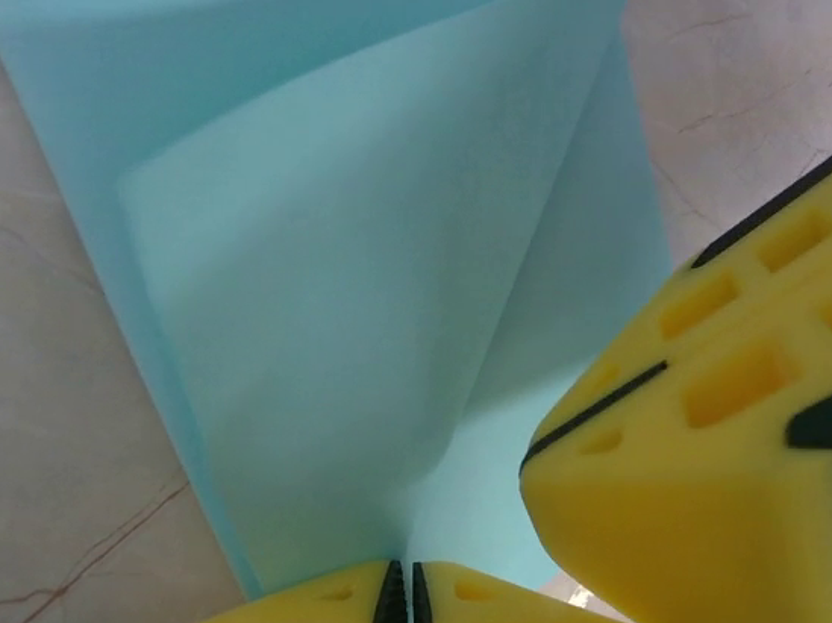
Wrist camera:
Query: The gripper should point straight at the turquoise paper @ (367, 243). How far must it move in each in-plane direction? In millimeters, please. Answer in a sentence.
Result: Go 5 mm to the left and 51 mm up.
Query: What advance is still needed to bring the fingertips level with the turquoise paper @ (367, 243)? In millimeters, please. Tell me briefly.
Result: Still 16 mm.
